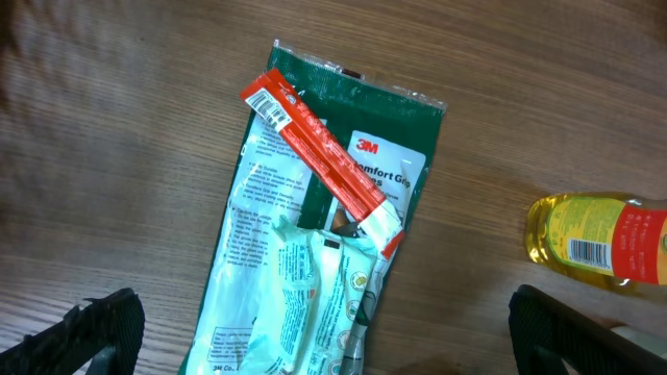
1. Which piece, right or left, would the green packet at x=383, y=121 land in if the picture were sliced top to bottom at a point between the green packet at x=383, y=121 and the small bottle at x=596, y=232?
left
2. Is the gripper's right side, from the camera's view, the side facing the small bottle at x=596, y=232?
yes
